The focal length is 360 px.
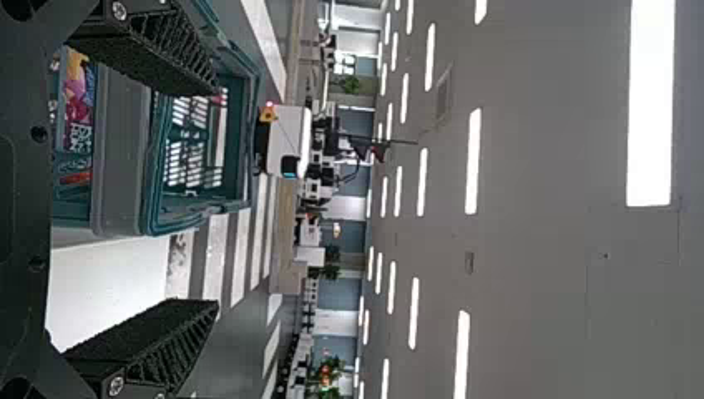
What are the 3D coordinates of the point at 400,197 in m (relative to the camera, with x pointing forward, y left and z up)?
(8.494, -1.148, 0.020)

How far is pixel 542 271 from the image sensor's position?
109.97 inches

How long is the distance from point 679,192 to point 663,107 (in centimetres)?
45.8

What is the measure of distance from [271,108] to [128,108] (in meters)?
3.642

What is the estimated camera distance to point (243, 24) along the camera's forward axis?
3.564 meters

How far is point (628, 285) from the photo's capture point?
1.972m

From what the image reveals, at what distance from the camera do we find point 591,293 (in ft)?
7.355

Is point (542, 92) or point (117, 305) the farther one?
point (542, 92)

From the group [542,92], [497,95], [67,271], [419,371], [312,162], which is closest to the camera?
[67,271]

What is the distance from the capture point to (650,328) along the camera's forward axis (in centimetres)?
181.9

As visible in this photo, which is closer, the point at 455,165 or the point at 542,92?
the point at 542,92

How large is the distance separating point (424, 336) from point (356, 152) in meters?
3.409

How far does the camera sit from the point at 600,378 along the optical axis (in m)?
2.114

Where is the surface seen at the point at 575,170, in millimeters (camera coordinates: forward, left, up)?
(2511, -1566, 193)

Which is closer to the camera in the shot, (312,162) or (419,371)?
(419,371)

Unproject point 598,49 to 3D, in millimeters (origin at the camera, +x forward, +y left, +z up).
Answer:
(2377, -1642, 993)

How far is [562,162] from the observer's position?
2.677m

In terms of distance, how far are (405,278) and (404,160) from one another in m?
2.735

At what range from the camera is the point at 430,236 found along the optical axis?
5918 millimetres

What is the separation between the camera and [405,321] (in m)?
7.117

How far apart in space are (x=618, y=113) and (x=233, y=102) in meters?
2.442

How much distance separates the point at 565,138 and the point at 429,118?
4121 mm

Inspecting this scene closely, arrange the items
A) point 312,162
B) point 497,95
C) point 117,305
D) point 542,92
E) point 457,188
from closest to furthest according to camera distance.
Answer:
point 117,305
point 542,92
point 497,95
point 457,188
point 312,162
